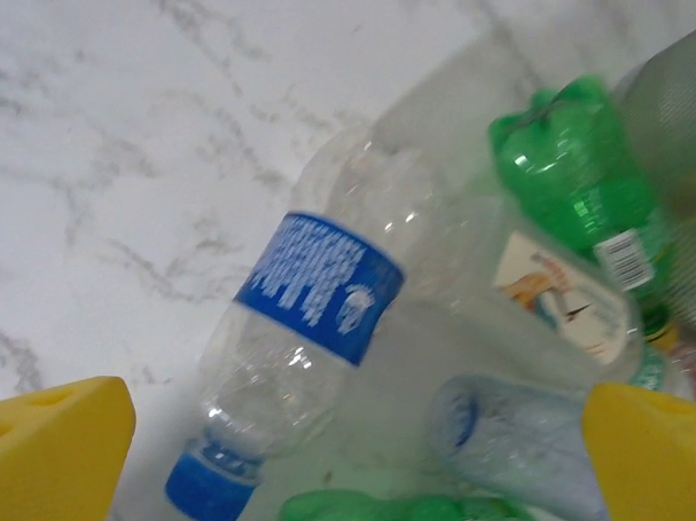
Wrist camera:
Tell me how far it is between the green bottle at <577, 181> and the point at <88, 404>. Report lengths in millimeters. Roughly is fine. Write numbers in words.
two hundred eight millimetres
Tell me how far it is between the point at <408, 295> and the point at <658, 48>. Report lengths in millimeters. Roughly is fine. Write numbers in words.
two hundred seventy-seven millimetres
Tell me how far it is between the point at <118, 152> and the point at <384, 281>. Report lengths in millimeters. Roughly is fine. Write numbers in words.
one hundred twenty-eight millimetres
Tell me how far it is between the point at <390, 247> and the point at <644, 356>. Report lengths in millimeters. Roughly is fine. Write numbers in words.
one hundred thirty-five millimetres
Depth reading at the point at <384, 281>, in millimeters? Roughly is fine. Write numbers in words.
one hundred sixty-seven millimetres
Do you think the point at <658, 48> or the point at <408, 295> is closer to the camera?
the point at <408, 295>
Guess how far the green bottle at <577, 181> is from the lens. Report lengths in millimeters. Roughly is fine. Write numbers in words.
two hundred six millimetres
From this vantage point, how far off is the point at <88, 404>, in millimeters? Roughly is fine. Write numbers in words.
eighty-two millimetres
